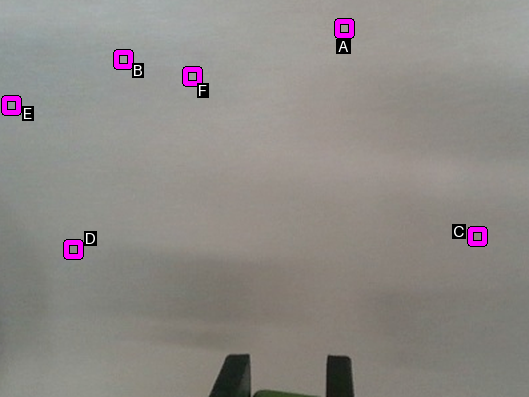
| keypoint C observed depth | 20.8 cm |
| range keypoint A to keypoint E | 14.1 cm |
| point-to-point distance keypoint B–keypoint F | 2.9 cm |
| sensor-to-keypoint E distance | 22.7 cm |
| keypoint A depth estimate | 19.6 cm |
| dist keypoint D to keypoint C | 17.7 cm |
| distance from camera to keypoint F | 21.1 cm |
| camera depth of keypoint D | 24.0 cm |
